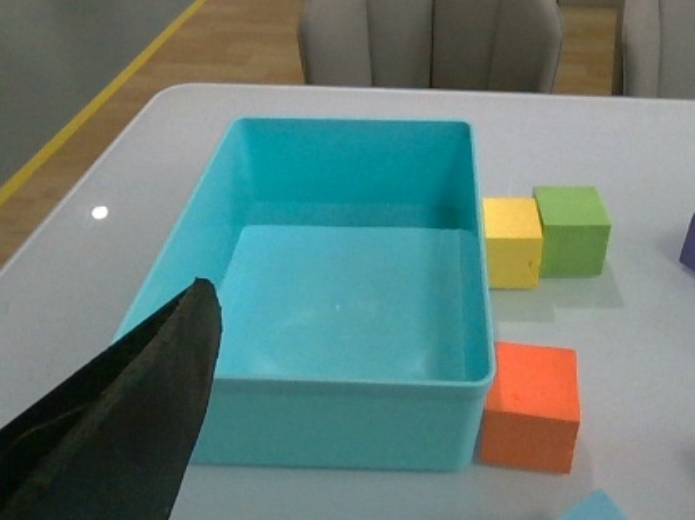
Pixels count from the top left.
Q: how far are the fingertips from the orange cube located at column 529, row 429?
0.353 metres

